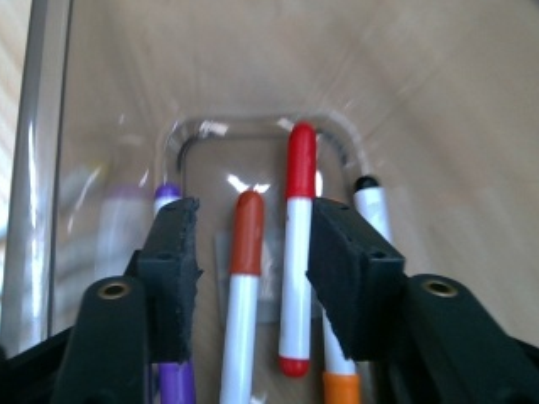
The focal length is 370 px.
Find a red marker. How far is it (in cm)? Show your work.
Pixel: (293, 349)
Opposite edges: (292, 376), (304, 124)
Size in pixels = √((304 - 292)² + (376 - 124)²) = 252 px
Actual size ≈ 13.4 cm
Distance from the camera = focal length × actual size / size in pixels = 370 × 13.4 / 252 = 19.7 cm
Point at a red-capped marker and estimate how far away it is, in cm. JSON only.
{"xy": [237, 381], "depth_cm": 17.3}
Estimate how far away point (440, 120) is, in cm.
23.8
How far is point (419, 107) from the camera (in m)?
0.240
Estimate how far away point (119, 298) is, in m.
0.065
